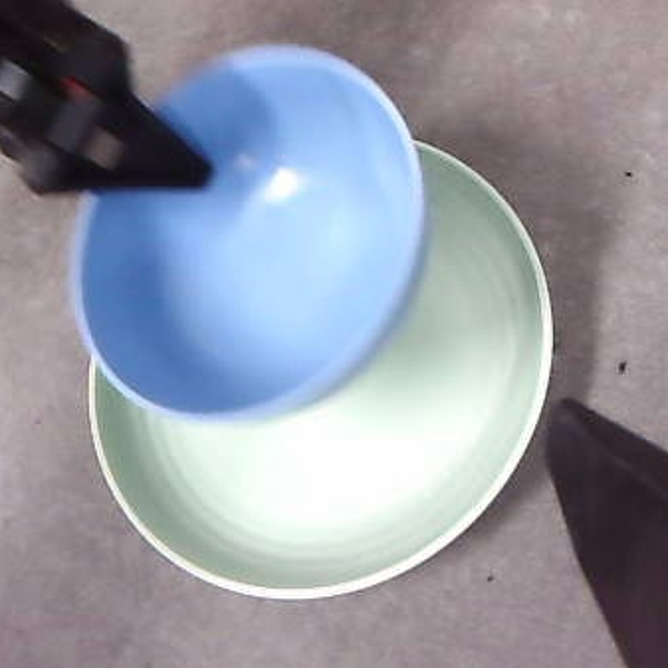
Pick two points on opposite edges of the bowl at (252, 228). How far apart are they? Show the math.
Real size ≈ 13.7 cm
Edges: (139, 398), (372, 82)
Size in pixels = √((372 − 139)² + (398 − 82)²) = 393 px
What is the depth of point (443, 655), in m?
0.314
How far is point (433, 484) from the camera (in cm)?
33.5
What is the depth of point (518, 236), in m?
0.359
